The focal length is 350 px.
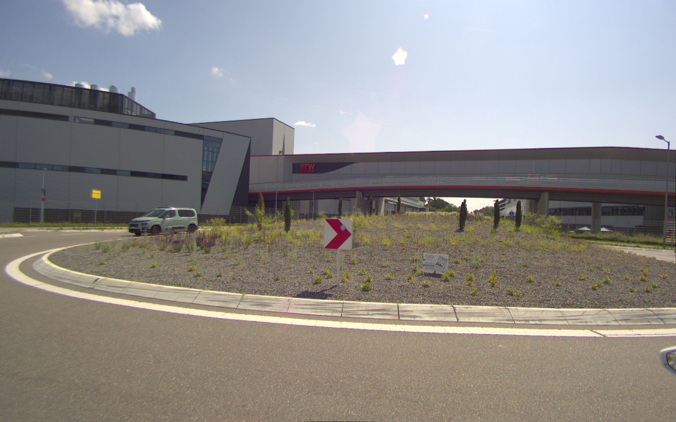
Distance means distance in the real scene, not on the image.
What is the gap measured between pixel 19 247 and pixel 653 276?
63.1 ft

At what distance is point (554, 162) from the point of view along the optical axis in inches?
2108

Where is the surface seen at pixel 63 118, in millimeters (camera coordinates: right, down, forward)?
(-34808, -11477, 43543)

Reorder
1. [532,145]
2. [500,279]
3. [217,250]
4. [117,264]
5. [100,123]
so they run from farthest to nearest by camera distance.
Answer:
[532,145] > [100,123] > [217,250] > [117,264] > [500,279]

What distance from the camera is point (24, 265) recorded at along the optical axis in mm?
8451

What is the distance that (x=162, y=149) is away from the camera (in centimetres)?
4865

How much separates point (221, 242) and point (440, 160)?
54.7 metres

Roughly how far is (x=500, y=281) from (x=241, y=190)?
53.8 meters

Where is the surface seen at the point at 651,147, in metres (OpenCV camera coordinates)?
(45.28, -9.26, 50.42)

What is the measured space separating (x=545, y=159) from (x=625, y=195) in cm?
1385

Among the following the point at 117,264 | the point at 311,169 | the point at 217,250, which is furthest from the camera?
the point at 311,169

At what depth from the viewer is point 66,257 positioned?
8.90 meters

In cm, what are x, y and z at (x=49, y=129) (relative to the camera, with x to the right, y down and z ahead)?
(-3624, -1008, 4309)

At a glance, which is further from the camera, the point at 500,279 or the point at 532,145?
the point at 532,145

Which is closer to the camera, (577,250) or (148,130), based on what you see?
(577,250)

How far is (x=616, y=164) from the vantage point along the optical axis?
2027 inches

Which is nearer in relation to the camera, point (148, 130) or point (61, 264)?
point (61, 264)

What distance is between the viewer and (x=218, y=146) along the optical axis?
53.5 meters

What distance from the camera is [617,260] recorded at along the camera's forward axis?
391 inches

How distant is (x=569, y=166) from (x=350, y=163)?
1394 inches

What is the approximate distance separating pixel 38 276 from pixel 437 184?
45.6m

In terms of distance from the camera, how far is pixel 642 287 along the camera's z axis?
6.72 metres

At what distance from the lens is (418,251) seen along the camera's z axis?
871 cm
